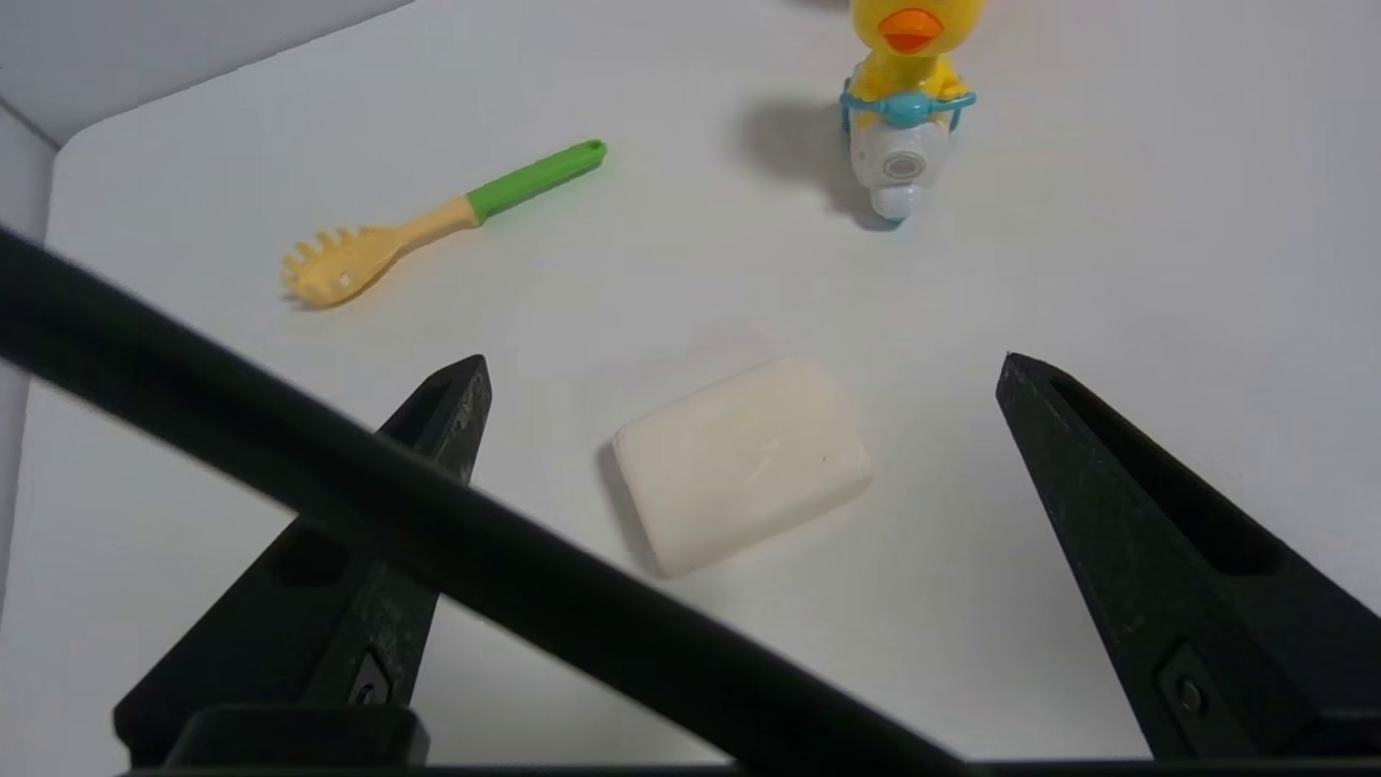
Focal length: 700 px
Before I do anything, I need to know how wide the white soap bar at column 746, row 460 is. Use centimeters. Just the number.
6.0

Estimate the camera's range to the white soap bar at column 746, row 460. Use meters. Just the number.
0.253

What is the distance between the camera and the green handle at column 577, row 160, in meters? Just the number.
0.358

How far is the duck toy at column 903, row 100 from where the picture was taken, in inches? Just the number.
11.2

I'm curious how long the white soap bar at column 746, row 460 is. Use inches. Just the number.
3.3

